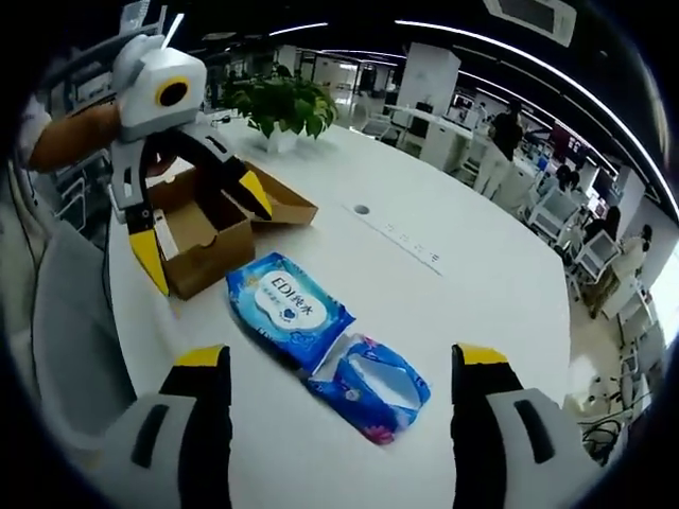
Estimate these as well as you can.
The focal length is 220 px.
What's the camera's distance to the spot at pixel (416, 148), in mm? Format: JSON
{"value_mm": 3650}
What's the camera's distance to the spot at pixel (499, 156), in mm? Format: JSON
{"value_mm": 1849}
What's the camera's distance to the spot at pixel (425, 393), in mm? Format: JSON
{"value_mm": 207}
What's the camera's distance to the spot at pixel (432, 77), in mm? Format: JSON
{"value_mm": 3747}
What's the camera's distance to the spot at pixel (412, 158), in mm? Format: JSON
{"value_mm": 923}
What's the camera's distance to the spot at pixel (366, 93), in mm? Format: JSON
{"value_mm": 4880}
